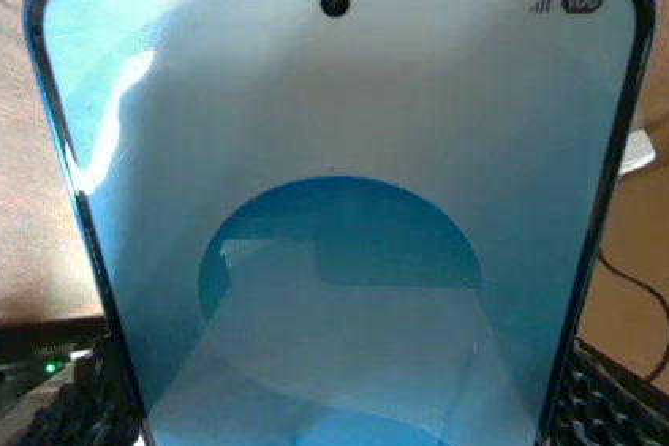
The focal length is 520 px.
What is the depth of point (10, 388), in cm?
43.7
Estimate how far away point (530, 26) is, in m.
0.062
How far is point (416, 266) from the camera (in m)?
0.078
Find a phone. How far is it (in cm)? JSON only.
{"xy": [340, 114], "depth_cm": 6.8}
